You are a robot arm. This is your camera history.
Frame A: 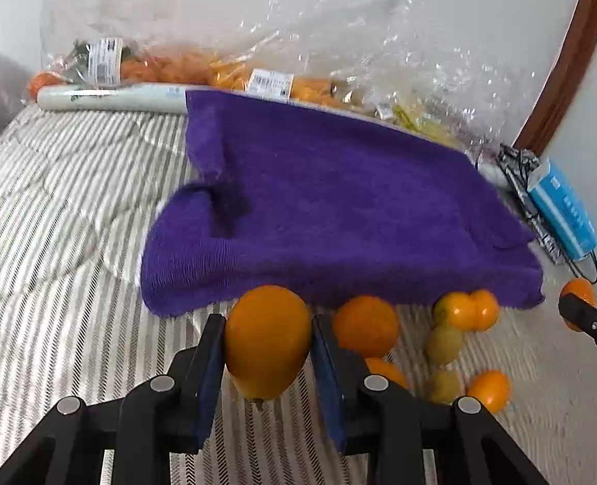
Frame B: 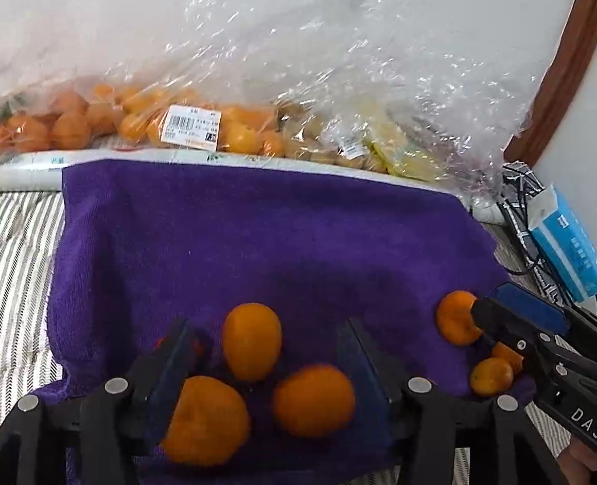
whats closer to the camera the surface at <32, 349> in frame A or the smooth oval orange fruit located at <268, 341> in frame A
smooth oval orange fruit located at <268, 341> in frame A
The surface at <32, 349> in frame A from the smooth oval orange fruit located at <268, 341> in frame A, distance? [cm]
14.3
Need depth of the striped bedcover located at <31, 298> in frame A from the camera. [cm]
14.2
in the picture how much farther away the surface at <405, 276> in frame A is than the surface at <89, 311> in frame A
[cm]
5.0
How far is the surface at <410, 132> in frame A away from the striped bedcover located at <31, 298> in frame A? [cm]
42.1
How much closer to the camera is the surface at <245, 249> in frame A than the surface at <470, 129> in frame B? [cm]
14.7
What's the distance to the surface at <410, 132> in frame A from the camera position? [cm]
36.9
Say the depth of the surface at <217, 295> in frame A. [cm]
17.9
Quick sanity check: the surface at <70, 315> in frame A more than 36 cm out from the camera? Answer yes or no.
No.
